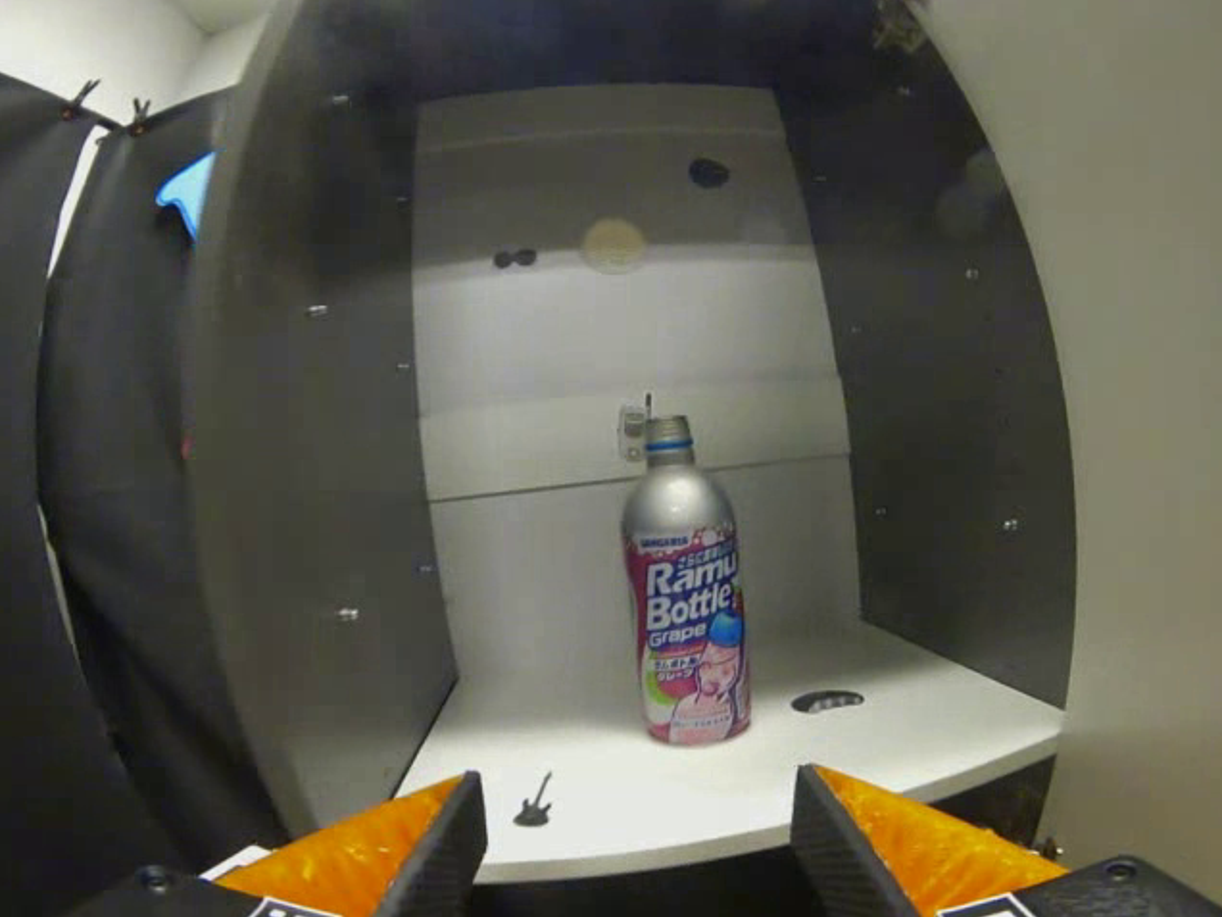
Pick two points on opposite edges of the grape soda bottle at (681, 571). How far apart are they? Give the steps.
Real size ~ 5.7 cm
Opposite edges: (629, 578), (740, 565)
Apparent size = sqrt((740 - 629)**2 + (578 - 565)**2) = 112 px
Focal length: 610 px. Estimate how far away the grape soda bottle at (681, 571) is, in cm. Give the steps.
Depth = focal length * real size / apparent size = 610 * 5.7 / 112 = 31.0 cm
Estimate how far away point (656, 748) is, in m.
0.306
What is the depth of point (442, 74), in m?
0.382
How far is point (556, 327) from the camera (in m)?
0.465
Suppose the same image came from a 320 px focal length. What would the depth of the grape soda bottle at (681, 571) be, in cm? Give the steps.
Depth = focal length * real size / apparent size = 320 * 5.7 / 112 = 16.3 cm
